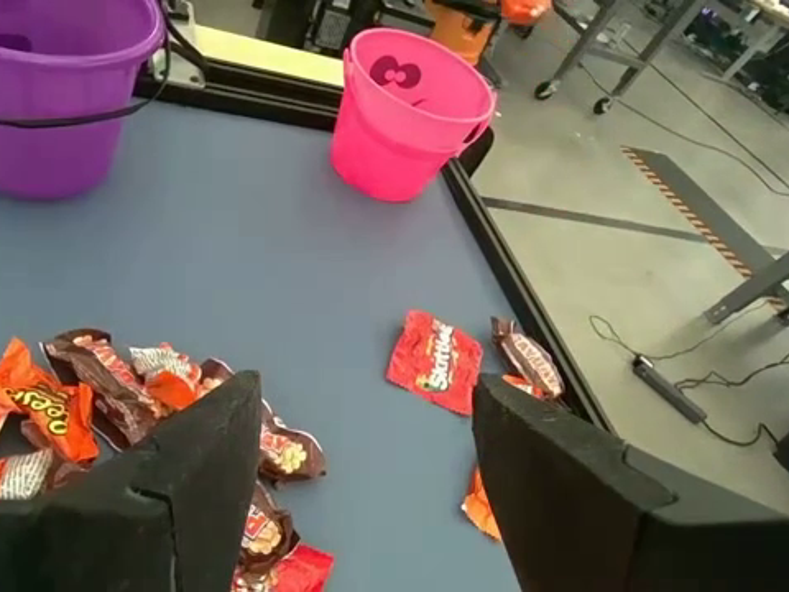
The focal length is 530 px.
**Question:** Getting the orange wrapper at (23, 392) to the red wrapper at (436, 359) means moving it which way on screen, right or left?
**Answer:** right

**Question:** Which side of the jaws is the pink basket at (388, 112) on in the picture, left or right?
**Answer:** right

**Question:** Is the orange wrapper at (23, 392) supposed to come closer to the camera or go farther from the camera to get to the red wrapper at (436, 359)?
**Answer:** farther

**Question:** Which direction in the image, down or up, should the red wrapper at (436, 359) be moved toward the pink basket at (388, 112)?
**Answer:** up

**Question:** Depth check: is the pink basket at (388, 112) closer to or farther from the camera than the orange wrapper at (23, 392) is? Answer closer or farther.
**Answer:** farther

